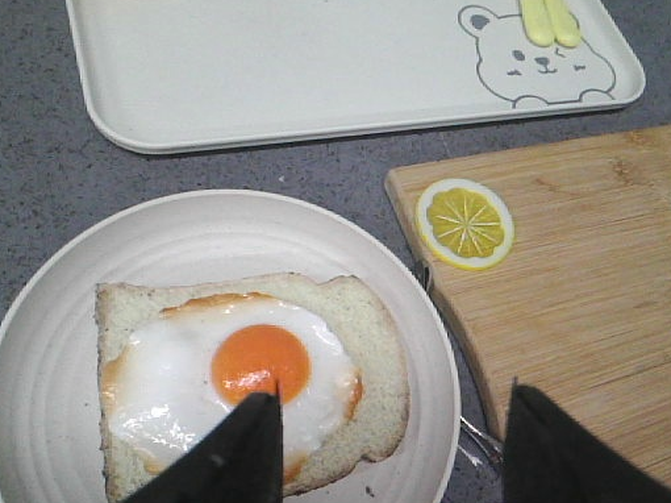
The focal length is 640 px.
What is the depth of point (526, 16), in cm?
48.3
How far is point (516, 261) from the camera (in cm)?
36.1
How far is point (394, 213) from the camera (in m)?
0.377
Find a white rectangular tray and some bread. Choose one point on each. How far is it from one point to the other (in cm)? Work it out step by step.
White rectangular tray: at (184, 71), depth ≈ 38.4 cm
Bread: at (354, 312), depth ≈ 31.4 cm
Offset across the image ≈ 17.4 cm
Depth offset = 38.4 - 31.4 = 7.0 cm
Straight-line distance = √(offset across the image² + depth offset²) = √(17.4² + 7.0²) = 18.8 cm
